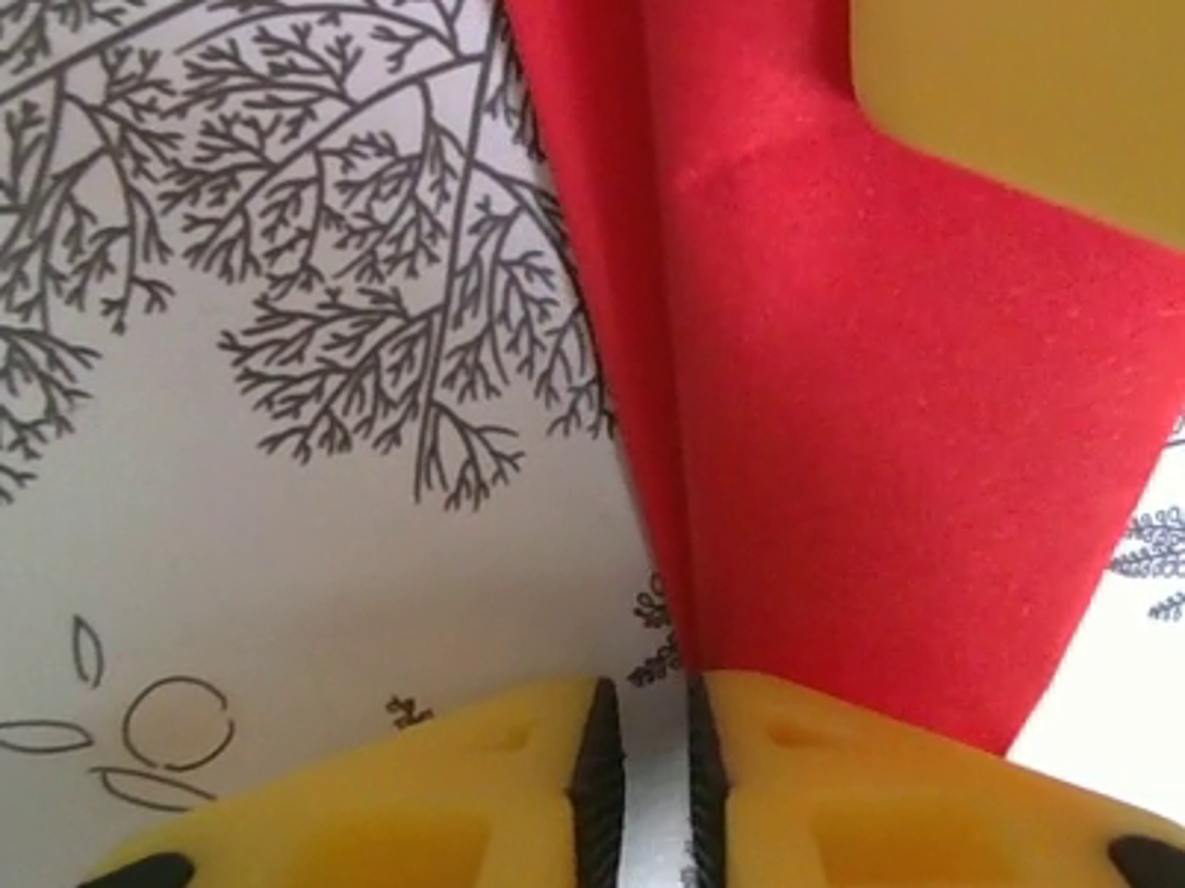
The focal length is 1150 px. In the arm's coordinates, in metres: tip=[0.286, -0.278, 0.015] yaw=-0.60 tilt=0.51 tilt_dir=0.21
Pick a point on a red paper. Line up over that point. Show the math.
Red paper: at (930, 373)
Spot straight below the gripper: (643, 711)
Gap right in the image ≈ 0.020 m
Gap up in the image ≈ 0.028 m
Image right, in the arm's axes = (cos(yaw), sin(yaw)) = (cos(-0.60), sin(-0.60)) = (0.825, -0.565)
Image up, in the arm's axes = (-sin(yaw), cos(yaw)) = (0.565, 0.825)
Move = gap right · image right + gap up · image up = 0.020 · (0.825, -0.565) + 0.028 · (0.565, 0.825) = (0.032, 0.012) m
Goal = tip + move = (0.286, -0.278) + (0.032, 0.012) = (0.318, -0.266) m
Distance to move = √(0.032² + 0.012²) = 0.034 m
Lined up already (within 0.02 m)? 0.034 ≥ 0.02, so no
